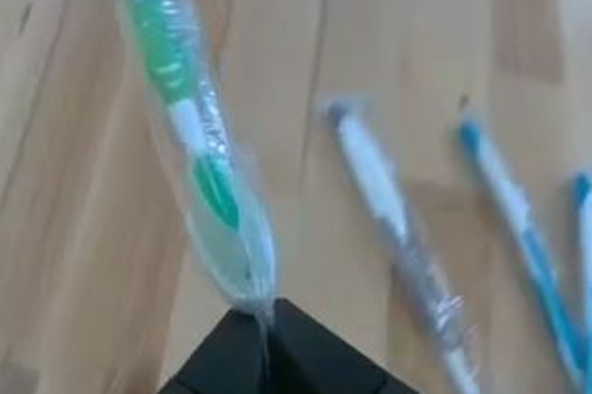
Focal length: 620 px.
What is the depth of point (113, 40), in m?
0.288
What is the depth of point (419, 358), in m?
0.249
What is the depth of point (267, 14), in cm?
30.7
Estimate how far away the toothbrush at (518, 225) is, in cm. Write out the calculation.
Physical span: about 12.6 cm
Edge pixels: (467, 112), (583, 367)
Span in pixels = sqrt((583 - 467)^2 + (367 - 112)^2) = 280 px
Depth = focal length * physical span / span in pixels = 620 * 12.6 / 280 = 27.9 cm
